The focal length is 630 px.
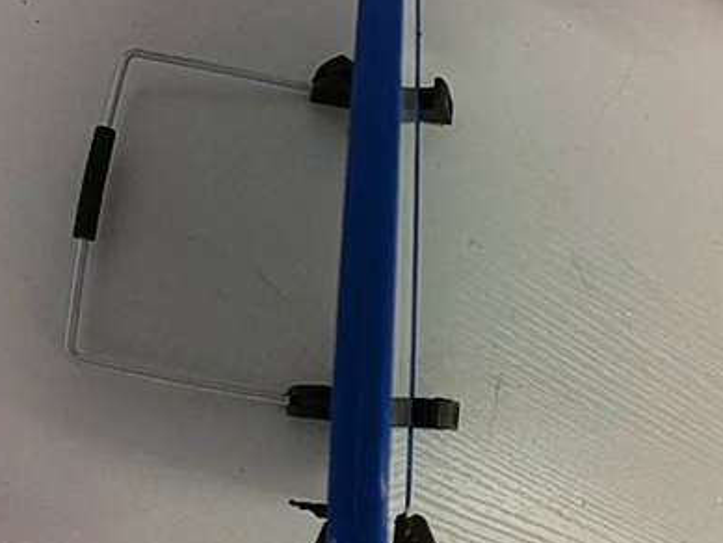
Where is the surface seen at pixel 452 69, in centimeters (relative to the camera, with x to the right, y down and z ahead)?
(5.2, -11.5, 34.5)

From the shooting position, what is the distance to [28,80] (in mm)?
291

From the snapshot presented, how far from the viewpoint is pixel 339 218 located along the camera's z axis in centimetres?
30.4

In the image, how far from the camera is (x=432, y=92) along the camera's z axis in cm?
31.4

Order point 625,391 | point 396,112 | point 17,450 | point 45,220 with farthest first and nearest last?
point 625,391 > point 45,220 > point 17,450 > point 396,112

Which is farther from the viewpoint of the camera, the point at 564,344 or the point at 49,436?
the point at 564,344

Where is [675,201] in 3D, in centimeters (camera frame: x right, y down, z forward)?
(19.2, -4.0, 35.3)

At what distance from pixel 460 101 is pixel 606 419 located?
0.620 ft

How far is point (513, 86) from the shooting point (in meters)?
0.351

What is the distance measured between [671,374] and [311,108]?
9.56 inches

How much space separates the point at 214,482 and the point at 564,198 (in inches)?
9.12

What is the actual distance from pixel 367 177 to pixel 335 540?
0.037 meters

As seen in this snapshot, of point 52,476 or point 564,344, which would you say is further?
point 564,344

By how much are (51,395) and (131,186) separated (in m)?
0.104

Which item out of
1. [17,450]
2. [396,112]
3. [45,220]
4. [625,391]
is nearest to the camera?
[396,112]

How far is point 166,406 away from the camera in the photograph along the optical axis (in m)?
0.263

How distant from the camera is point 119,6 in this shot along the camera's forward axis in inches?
12.39

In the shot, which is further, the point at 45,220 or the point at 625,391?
the point at 625,391

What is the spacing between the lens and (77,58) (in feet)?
0.986

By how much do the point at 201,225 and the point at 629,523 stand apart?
25.9cm

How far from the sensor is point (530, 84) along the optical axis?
0.354 meters

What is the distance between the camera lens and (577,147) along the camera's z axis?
0.348 m

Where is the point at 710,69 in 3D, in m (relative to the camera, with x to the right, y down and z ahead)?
(0.258, -0.144, 0.400)
